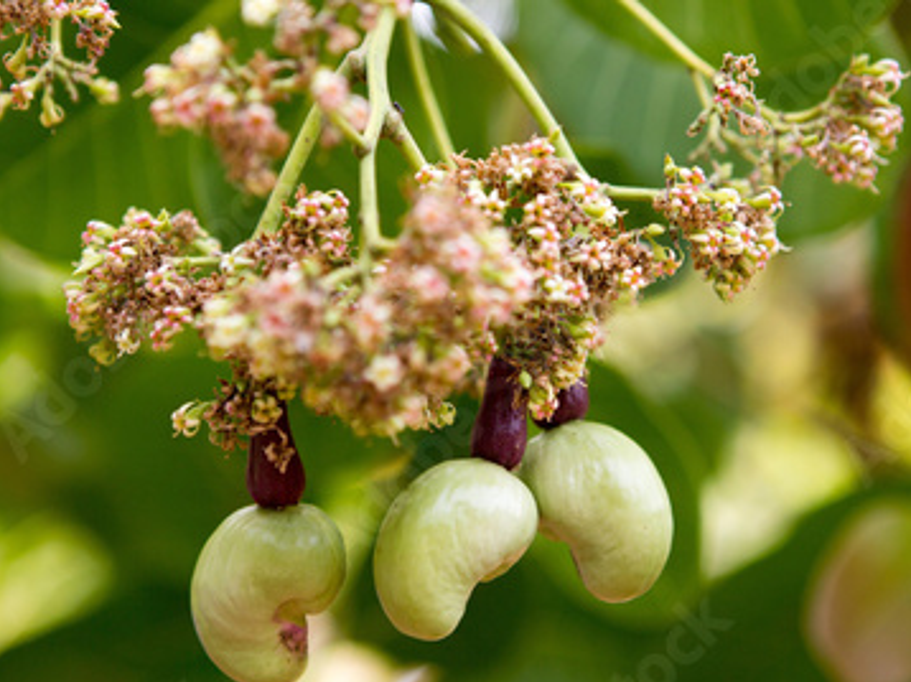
Question: What width must the gripper clear to close on the flower cluster at (377, 319)? [m] Tell me briefly.
Answer: From the image, the width of the flower cluster at (377, 319) is estimated at 0.051 m.

Question: Compared to 0.06 m, is the green cashew apple at (265, 591) wider? (yes/no)
Answer: No.

